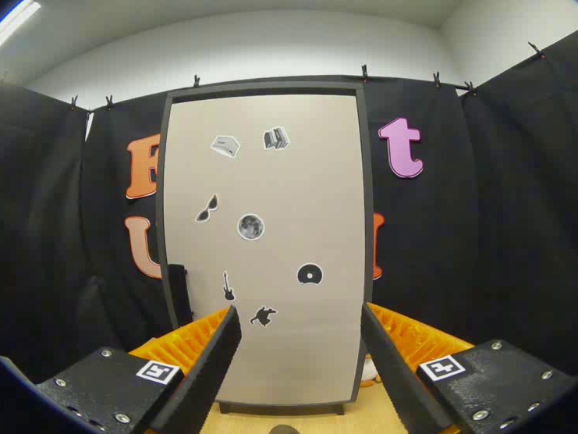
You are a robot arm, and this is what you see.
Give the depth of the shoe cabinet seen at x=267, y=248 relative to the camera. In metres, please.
0.376 m

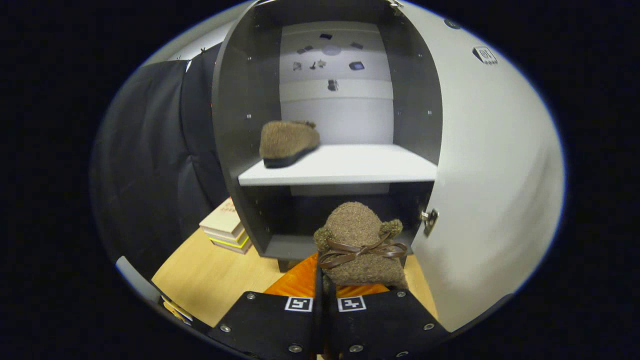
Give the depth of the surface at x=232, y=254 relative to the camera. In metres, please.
0.415 m

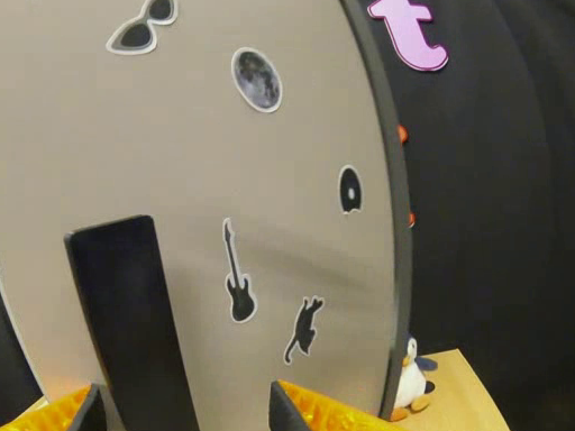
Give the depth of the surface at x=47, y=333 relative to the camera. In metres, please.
0.105 m

